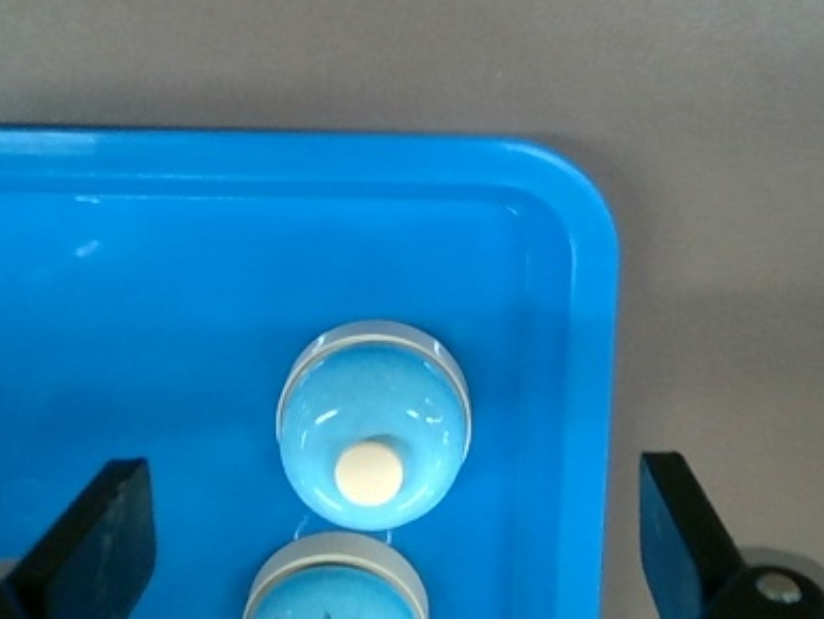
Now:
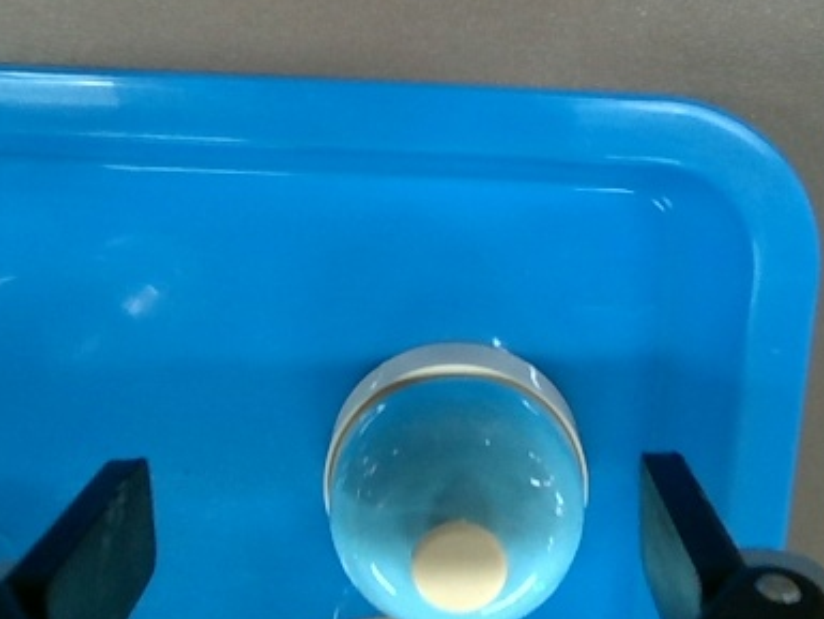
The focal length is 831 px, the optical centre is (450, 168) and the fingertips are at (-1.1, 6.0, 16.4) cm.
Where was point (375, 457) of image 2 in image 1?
[310, 404]
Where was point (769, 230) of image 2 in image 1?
[581, 230]
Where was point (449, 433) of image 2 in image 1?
[361, 383]
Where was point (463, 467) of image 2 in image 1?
[371, 407]
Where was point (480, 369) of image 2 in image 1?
[386, 338]
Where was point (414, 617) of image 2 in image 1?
[341, 518]
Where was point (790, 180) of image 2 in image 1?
[595, 196]
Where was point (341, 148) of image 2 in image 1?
[277, 181]
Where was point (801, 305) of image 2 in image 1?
[606, 281]
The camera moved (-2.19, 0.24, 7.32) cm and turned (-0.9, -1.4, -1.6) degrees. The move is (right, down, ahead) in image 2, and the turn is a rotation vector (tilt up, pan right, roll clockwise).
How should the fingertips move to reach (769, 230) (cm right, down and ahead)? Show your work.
Match in image 1: (581, 230)
Lens distortion: small
Without the rotation = (581, 230) rotated by (0.9, 1.4, 1.6) degrees = (600, 221)
Disparity in x = 600 - 769 = -169 px
Pixels from centre = 600 - 450 = 150 px
Depth = (focal length * move right - pixels from centre * move ahead) / disparity = (831 * (-2.19) - 150 * 7.32) / (-169) = (-1819.89 - 1098) / (-169) = -2917.89 / (-169) = 17.3 cm
Right of the camera = (x - centre x) * depth / focal length = (769 - 450) * 17.3 / 831 = 6.6 cm
Down from the camera = (y - centre y) * depth / focal length = (230 - 168) * 17.3 / 831 = 1.3 cm
From the fingertips = (right, down, depth) - fingertips = (6.6, 1.3, 17.3) - (-1.1, 6.0, 16.4) = (7.7, -4.7, 0.9) cm
Is that point where the fingertips would close? no
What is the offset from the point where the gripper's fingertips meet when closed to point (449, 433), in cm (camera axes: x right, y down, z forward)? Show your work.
Match in image 1: (361, 383)
Lens distortion: small
Without the rotation = (361, 383) rotated by (0.9, 1.4, 1.6) degrees = (376, 366)
Disparity in x = 376 - 449 = -73 px
Pixels from centre = 376 - 450 = -74 px
Depth = (focal length * move right - pixels from centre * move ahead) / disparity = (831 * (-2.19) - (-74) * 7.32) / (-73) = (-1819.89 - (-541.68)) / (-73) = -1278.21 / (-73) = 17.5 cm
Right of the camera = (x - centre x) * depth / focal length = (449 - 450) * 17.5 / 831 = 0.0 cm
Down from the camera = (y - centre y) * depth / focal length = (433 - 168) * 17.5 / 831 = 5.6 cm
From the fingertips = (right, down, depth) - fingertips = (0.0, 5.6, 17.5) - (-1.1, 6.0, 16.4) = (1.1, -0.4, 1.1) cm
Is that point where the fingertips would close? maybe
